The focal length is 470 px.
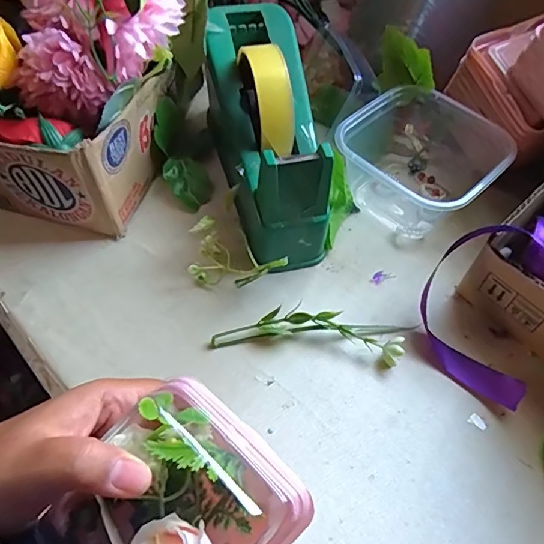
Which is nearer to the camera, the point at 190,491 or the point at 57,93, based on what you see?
the point at 190,491

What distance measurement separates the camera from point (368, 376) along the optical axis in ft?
1.071

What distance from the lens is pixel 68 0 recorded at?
31.4 centimetres

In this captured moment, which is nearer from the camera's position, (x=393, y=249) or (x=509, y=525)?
(x=509, y=525)

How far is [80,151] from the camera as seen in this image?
0.317 metres

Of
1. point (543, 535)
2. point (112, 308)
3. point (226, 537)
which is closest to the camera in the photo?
point (226, 537)

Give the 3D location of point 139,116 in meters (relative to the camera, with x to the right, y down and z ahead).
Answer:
(-0.103, -0.120, 0.369)

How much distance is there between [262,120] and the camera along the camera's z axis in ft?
1.146

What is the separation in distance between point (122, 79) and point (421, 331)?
0.906 feet

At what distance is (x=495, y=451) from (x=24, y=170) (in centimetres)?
37.8

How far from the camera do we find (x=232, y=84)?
370 mm

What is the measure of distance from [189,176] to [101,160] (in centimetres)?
9.9

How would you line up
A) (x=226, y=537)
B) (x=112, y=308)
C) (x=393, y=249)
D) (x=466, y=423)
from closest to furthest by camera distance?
(x=226, y=537) → (x=466, y=423) → (x=112, y=308) → (x=393, y=249)

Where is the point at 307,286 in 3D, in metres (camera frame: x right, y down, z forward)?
(0.027, 0.011, 0.367)

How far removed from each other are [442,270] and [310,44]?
32.6 centimetres

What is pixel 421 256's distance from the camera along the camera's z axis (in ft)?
1.270

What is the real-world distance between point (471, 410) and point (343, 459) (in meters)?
0.095

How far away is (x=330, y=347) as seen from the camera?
336mm

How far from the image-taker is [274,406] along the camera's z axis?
31.0 cm

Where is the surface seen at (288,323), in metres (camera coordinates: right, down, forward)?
(0.012, 0.037, 0.334)

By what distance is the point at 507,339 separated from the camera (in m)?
0.343

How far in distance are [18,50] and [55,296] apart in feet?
0.553

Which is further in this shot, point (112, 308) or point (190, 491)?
point (112, 308)
